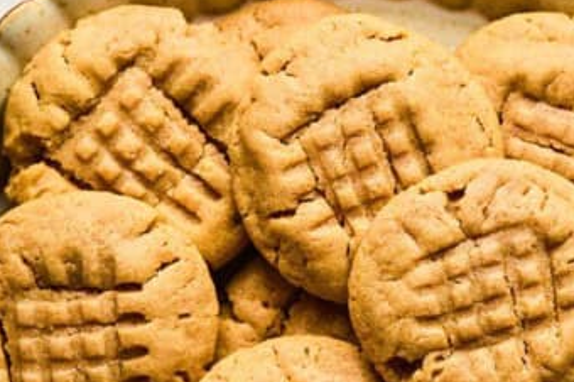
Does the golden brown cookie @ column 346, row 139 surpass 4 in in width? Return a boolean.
False
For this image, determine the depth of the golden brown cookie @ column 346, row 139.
Looks like 47 cm.
